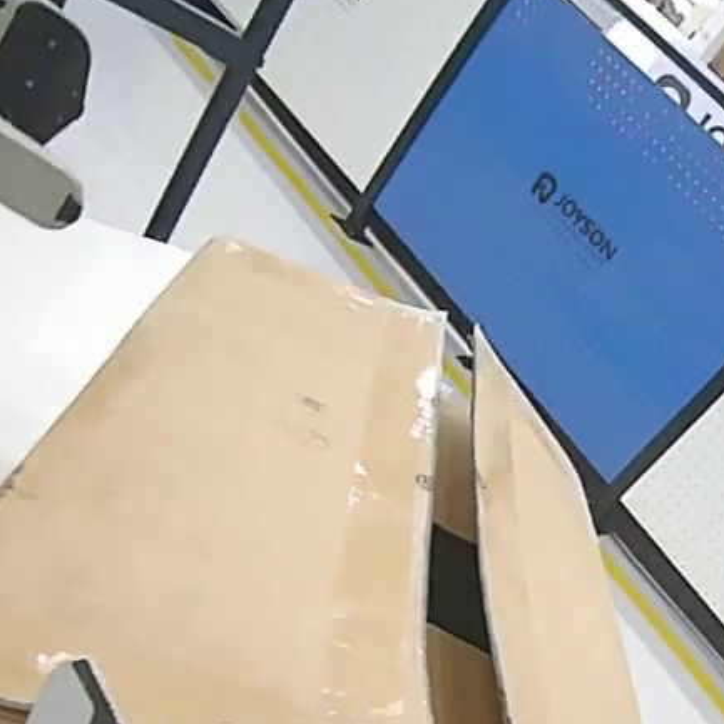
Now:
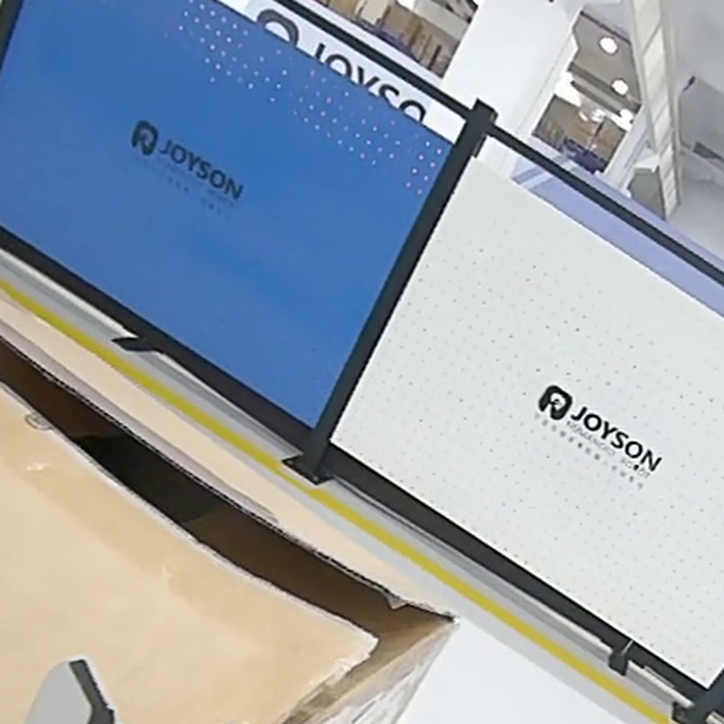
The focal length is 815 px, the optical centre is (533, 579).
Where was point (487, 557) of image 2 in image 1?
out of view
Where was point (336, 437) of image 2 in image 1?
[629, 500]
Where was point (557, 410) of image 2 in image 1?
out of view
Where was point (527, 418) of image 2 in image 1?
out of view
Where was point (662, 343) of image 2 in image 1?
out of view
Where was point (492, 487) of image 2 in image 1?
out of view
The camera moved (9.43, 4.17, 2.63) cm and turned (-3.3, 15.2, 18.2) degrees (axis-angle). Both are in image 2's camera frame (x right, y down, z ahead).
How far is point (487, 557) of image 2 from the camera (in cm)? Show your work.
In image 1: out of view, so can't triangulate
Estimated depth ≈ 262.6 cm
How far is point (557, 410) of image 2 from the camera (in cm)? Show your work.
In image 1: out of view, so can't triangulate
Estimated depth ≈ 246.3 cm
